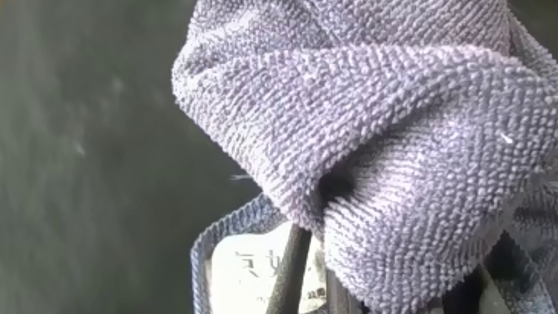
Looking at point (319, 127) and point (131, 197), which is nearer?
point (319, 127)

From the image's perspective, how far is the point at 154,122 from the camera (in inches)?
13.71

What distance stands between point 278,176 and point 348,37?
0.03m

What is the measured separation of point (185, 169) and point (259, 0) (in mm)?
241

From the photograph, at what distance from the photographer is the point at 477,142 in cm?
7.3

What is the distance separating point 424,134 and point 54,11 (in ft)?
1.40

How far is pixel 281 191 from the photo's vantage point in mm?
84

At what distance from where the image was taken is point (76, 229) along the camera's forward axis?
1.268ft

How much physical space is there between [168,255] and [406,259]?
0.887 ft

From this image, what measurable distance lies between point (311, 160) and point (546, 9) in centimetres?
17.8

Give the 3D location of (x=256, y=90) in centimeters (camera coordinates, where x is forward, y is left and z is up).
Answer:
(8.6, 0.3, 1.1)

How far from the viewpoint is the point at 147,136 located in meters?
0.35

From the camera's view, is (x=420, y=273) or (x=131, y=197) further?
(x=131, y=197)

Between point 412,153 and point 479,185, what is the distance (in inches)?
0.45

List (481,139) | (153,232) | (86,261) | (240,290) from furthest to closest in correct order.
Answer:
(86,261) → (153,232) → (240,290) → (481,139)

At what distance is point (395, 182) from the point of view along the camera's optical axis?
7.8cm

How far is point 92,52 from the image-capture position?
0.40 metres

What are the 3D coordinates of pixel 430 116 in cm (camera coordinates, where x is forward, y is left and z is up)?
(7.6, -2.4, 0.6)

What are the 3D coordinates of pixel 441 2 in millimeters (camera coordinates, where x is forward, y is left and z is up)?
(84, -28, 26)

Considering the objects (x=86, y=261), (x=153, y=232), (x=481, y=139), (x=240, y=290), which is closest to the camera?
(x=481, y=139)

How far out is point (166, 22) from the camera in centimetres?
35.2

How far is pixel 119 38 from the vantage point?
38.0 centimetres
